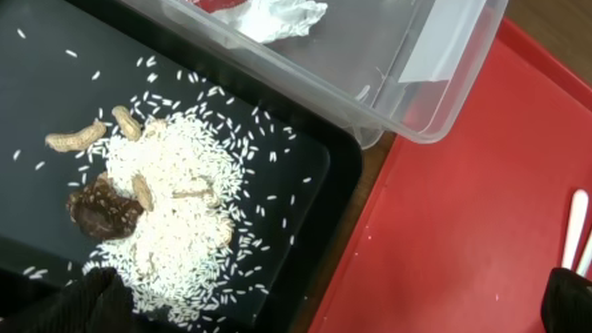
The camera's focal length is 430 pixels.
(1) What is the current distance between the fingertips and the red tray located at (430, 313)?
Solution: 32.6 centimeters
